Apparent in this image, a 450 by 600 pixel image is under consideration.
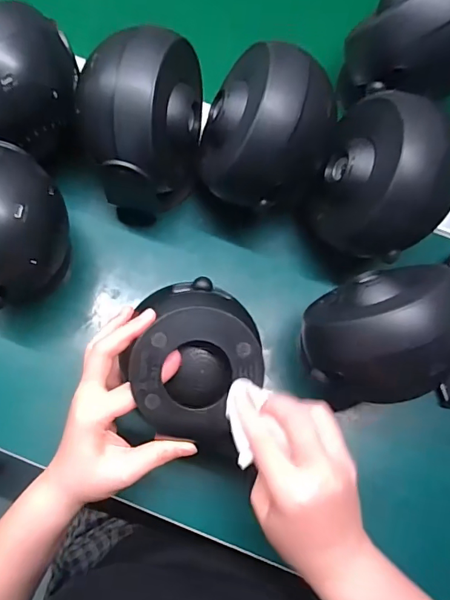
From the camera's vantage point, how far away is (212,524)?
398 millimetres

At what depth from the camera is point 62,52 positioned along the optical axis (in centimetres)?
38.5

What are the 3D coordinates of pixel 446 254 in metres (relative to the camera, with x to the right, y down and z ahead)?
(0.197, -0.034, 0.464)

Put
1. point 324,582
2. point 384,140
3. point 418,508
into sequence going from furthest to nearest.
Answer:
point 418,508 > point 384,140 > point 324,582

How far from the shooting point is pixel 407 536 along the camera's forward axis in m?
0.398

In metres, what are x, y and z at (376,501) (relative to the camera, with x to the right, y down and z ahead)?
(0.134, 0.184, 0.407)

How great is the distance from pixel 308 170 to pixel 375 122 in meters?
0.054

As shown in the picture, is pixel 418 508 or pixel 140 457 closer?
pixel 140 457

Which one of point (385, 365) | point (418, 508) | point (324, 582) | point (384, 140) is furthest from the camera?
point (418, 508)

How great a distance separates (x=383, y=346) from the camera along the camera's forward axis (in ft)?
1.084

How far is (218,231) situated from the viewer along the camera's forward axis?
46.5 cm

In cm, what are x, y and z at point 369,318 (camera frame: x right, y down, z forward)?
(9.6, 1.7, 33.4)

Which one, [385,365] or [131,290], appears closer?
[385,365]

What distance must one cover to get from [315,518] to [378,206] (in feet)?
0.723

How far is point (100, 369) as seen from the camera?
322 mm

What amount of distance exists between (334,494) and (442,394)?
209 millimetres

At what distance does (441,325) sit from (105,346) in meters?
0.229

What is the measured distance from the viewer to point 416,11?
400 millimetres

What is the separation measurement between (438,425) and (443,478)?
0.047 metres

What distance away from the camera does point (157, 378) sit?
0.309m

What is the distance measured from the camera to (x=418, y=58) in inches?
16.20

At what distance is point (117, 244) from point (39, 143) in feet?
0.358

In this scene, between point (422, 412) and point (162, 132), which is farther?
point (422, 412)
